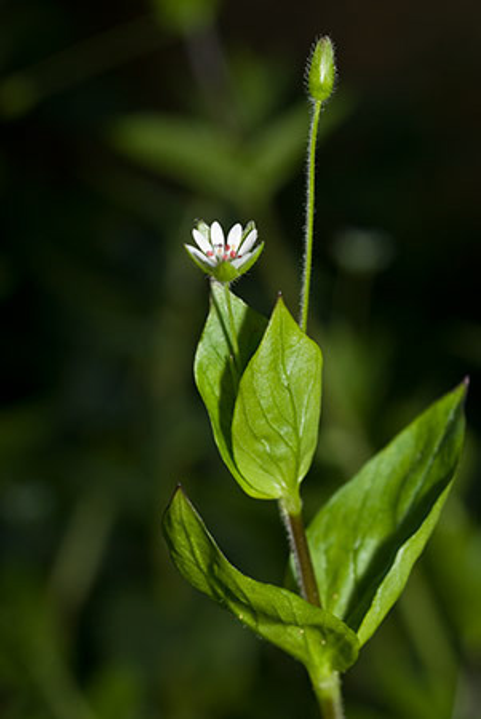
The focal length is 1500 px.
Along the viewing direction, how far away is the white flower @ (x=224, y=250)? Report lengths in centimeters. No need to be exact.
19 cm

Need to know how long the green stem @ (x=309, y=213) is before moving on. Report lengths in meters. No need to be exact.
0.03 m

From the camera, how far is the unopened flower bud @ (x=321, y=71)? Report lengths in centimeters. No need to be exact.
19 cm

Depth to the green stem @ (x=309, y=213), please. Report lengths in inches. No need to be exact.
7 in

